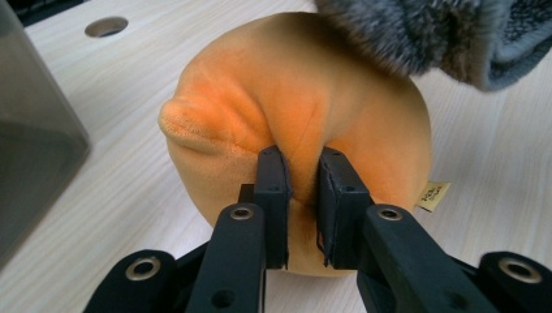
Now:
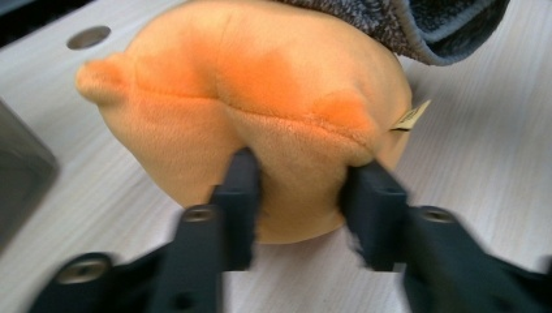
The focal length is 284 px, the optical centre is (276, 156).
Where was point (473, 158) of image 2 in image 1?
[455, 154]
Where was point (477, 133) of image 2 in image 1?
[458, 135]
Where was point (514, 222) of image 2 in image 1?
[485, 205]
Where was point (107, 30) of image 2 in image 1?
[124, 22]
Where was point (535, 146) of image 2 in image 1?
[503, 148]
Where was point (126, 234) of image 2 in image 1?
[161, 203]
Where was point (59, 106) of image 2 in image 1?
[84, 89]
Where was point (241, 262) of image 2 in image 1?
on the gripper
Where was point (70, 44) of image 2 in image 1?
[88, 32]
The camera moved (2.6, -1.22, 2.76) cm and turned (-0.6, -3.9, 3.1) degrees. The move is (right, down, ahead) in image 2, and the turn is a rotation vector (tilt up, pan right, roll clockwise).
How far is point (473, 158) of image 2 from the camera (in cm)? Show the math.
Match in image 1: (455, 154)
Lens distortion: small
Corrected for the turn = (455, 154) rotated by (0.6, 3.9, -3.1) degrees = (483, 140)
Shift in y = 140 - 158 = -18 px
Pixels from centre = 140 - 156 = -16 px
Depth = (focal length × move down - pixels from centre × move ahead) / shift = (284 × (-1.22) - (-16) × 2.76) / (-18) = (-346.48 - (-44.16)) / (-18) = -302.32 / (-18) = 16.8 cm
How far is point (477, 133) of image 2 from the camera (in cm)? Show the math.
Match in image 1: (458, 135)
Lens distortion: small
Corrected for the turn = (458, 135) rotated by (0.6, 3.9, -3.1) degrees = (485, 120)
Shift in y = 120 - 133 = -13 px
Pixels from centre = 120 - 156 = -36 px
Depth = (focal length × move down - pixels from centre × move ahead) / shift = (284 × (-1.22) - (-36) × 2.76) / (-13) = (-346.48 - (-99.36)) / (-13) = -247.12 / (-13) = 19.0 cm
